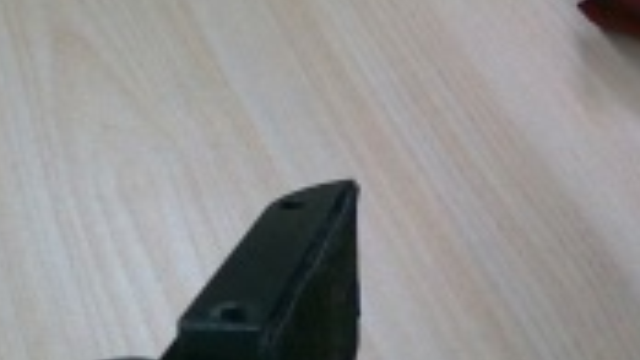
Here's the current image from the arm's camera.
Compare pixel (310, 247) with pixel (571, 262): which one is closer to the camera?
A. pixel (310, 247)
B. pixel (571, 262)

A

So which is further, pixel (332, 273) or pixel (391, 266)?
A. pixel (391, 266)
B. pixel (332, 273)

A

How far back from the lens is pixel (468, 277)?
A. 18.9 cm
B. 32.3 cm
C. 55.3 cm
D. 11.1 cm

A

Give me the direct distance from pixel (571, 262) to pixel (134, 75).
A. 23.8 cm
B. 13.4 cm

B

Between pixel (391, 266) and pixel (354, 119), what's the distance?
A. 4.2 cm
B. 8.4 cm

A

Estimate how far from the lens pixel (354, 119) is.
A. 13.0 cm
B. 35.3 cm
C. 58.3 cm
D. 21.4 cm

D

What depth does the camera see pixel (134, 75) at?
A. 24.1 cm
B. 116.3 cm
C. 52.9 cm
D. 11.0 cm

A

